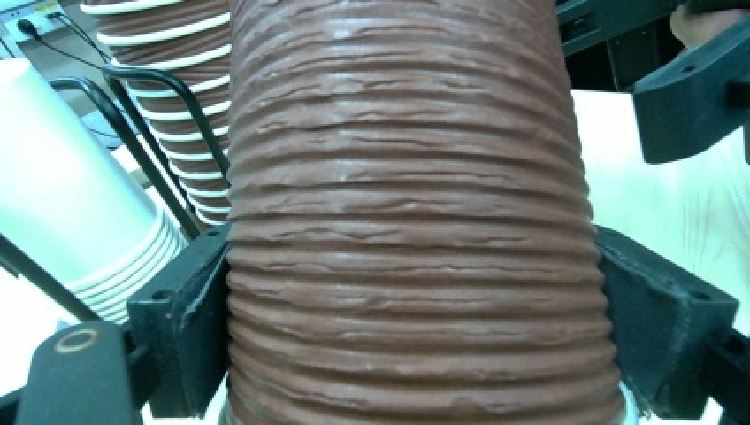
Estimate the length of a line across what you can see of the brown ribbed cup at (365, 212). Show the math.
Physical span ≈ 6.5 cm
Edge pixels: (230, 212), (591, 212)
Span in pixels = 591 − 230 = 361 px
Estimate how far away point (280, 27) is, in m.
0.064
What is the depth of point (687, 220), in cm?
23.7
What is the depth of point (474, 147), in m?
0.055
